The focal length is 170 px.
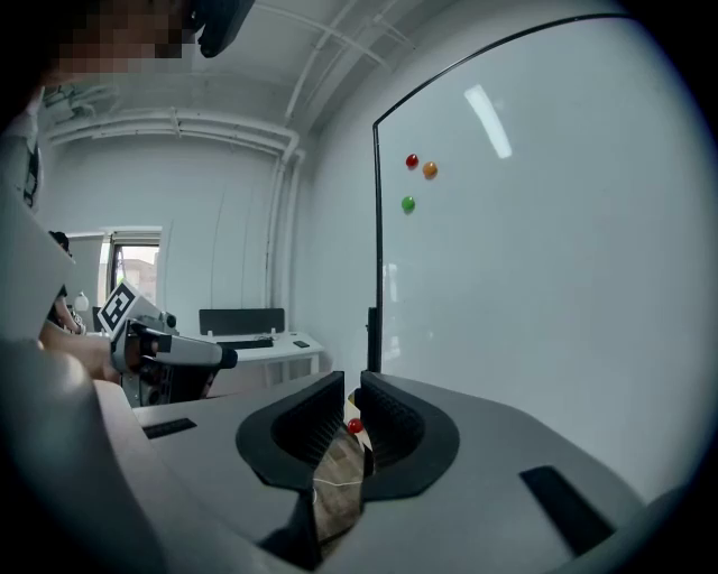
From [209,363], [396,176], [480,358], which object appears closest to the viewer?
[209,363]

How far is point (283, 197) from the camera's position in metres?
1.655

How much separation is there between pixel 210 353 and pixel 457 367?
0.341 metres

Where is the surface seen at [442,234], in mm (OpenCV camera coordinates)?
(149, -91, 265)

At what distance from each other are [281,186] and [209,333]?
163.5 centimetres

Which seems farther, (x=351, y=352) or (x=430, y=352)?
(x=351, y=352)

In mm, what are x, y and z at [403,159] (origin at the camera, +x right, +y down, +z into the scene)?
(110, -296, 329)

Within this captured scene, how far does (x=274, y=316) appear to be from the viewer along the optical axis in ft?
5.048

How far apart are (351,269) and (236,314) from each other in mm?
1131

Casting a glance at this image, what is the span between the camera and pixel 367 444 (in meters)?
0.256

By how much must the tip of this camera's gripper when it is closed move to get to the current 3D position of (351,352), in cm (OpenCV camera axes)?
(-2.0, 40.0, 102.6)

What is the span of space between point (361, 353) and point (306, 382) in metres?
1.026

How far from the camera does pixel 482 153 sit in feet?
0.623

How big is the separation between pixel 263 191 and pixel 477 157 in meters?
1.968

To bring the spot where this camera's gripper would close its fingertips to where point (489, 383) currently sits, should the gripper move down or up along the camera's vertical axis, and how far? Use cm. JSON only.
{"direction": "down", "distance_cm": 9.0}

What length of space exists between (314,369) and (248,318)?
77.0cm

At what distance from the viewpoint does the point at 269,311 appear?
151.9 cm

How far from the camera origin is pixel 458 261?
9.61 inches

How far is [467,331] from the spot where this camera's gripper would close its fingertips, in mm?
218

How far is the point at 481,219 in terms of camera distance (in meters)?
0.209

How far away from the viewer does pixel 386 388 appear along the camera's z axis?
83mm

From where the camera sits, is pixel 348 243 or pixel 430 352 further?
pixel 348 243

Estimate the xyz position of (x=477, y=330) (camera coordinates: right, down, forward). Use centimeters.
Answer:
(18.1, 6.4, 21.7)

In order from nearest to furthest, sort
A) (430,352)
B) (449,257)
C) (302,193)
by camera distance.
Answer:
(449,257) < (430,352) < (302,193)

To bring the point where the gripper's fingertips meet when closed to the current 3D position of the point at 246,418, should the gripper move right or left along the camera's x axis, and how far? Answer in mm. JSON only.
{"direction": "left", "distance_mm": 29}

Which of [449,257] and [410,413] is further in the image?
[449,257]

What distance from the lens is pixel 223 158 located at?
49.53 inches
